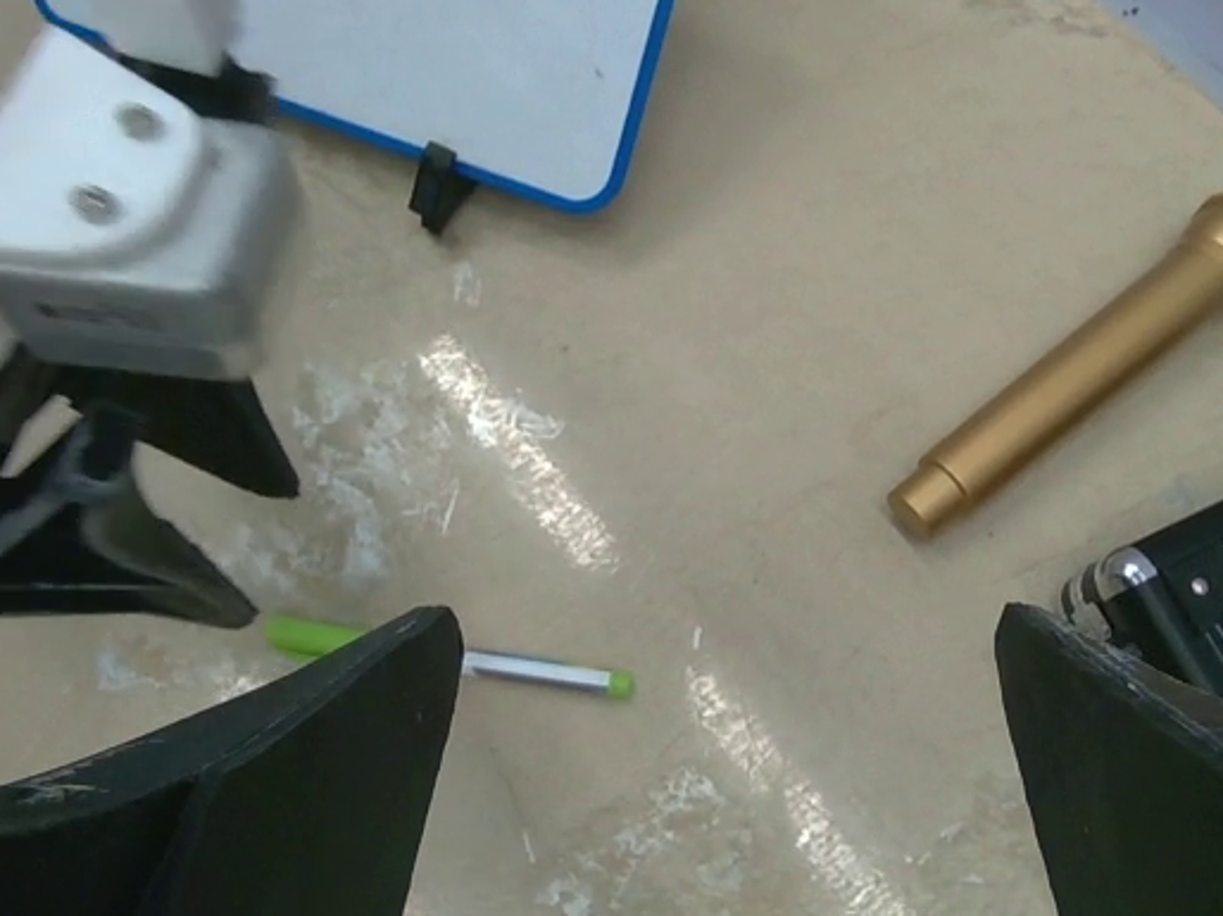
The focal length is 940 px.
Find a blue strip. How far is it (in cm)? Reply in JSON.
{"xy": [327, 120], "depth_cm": 41.5}
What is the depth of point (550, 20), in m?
0.383
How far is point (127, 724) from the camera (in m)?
0.353
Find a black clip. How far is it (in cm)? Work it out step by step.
Pixel: (438, 196)
Endpoints: (416, 213), (456, 160)
Size in pixels = √((456 − 416)² + (213 − 160)²) = 66 px
Real size ≈ 2.9 cm
Depth = focal length × real size / size in pixels = 940 × 2.9 / 66 = 41.3 cm
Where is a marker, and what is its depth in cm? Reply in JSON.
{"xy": [296, 636], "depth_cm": 36.1}
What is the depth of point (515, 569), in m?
0.378
